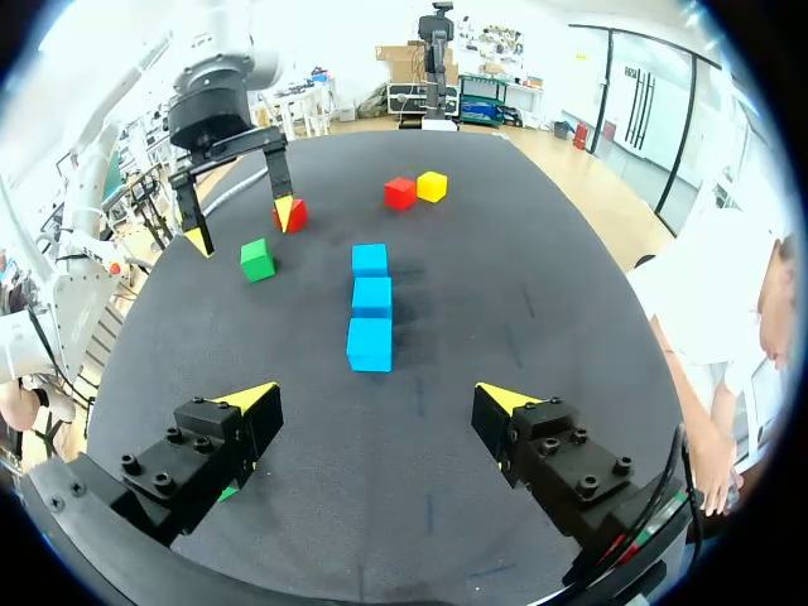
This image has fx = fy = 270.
Input: If this photo were converted to a disparity image with closer points shown lighter, which would be darker, the blue cube at pixel (x=369, y=333) or the red cube at pixel (x=399, y=192)?
Output: the red cube
Input: Is it accurate to tell a viewer of this photo that the yellow cube at pixel (x=433, y=183) sits on the right side of the green cube at pixel (x=256, y=258)?
Output: yes
Input: If this photo were flipped upside down, would the blue cube at pixel (x=369, y=333) appear below the yellow cube at pixel (x=433, y=183)?
Output: no
Input: To shift a digital zoom from framing the green cube at pixel (x=256, y=258) to framing the yellow cube at pixel (x=433, y=183), which horizontal direction must the view pan in the image, left or right?
Output: right
